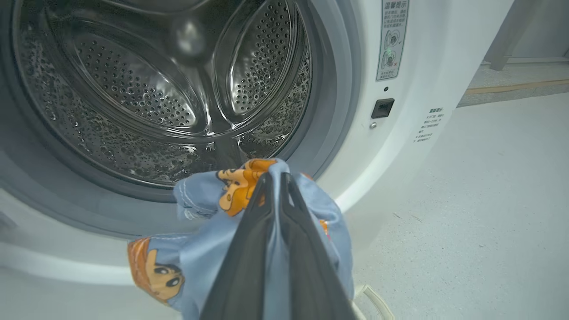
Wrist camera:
Query: Give me the depth of the spot at pixel 84,195.
[1] 54 cm
[2] 82 cm
[3] 23 cm
[4] 35 cm
Result: 3
Query: Need depth of the spot at pixel 340,161 from the camera.
[1] 15 cm
[2] 53 cm
[3] 98 cm
[4] 28 cm
Result: 4
Query: farther from camera: the spot at pixel 473,148 or the spot at pixel 219,89?
[1] the spot at pixel 473,148
[2] the spot at pixel 219,89
Result: 1
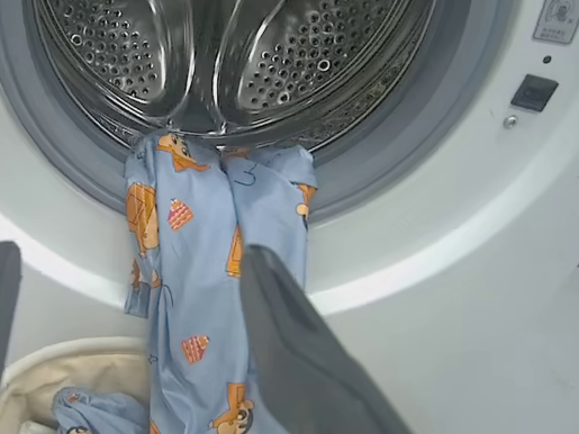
Query: Give me the depth of the spot at pixel 352,228.
[1] 14 cm
[2] 8 cm
[3] 26 cm
[4] 46 cm
Result: 4
Query: Need depth of the spot at pixel 169,425 from the camera.
[1] 42 cm
[2] 77 cm
Result: 1
Query: farther from camera: the spot at pixel 571,130 or the spot at pixel 535,353?
[1] the spot at pixel 571,130
[2] the spot at pixel 535,353
Result: 2
